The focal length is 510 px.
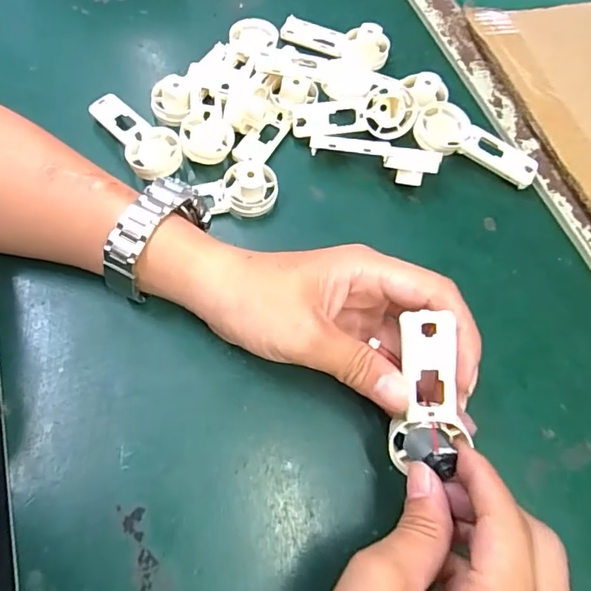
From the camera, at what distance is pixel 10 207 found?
0.927 ft

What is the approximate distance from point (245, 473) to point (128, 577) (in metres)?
0.080

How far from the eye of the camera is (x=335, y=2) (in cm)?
45.3

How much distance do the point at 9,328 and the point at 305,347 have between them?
0.650ft

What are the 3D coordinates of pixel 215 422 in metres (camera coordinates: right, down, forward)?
(-0.050, 0.076, 0.308)

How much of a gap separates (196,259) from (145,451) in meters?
0.118

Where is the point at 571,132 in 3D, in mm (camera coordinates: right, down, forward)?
(213, -130, 418)

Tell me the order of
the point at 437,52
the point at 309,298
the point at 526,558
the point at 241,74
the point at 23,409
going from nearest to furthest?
the point at 526,558 < the point at 309,298 < the point at 23,409 < the point at 241,74 < the point at 437,52

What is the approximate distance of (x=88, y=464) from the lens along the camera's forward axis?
291 mm

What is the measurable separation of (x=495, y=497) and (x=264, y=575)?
12.9cm

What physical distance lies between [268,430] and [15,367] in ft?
0.531

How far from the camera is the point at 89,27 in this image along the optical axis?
417 mm

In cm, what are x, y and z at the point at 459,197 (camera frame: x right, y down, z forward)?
(12.1, -7.5, 39.4)

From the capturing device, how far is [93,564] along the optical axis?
0.273m

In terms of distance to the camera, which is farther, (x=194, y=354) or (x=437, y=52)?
(x=437, y=52)

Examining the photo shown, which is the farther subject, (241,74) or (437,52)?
(437,52)

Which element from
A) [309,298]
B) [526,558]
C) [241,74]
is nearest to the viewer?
[526,558]

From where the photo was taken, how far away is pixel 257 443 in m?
0.307

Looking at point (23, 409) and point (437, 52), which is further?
point (437, 52)

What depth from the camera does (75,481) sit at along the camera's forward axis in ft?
0.940

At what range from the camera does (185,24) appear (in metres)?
0.435

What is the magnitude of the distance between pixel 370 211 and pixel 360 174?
3.4 centimetres

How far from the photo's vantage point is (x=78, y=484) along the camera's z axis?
28.6 centimetres
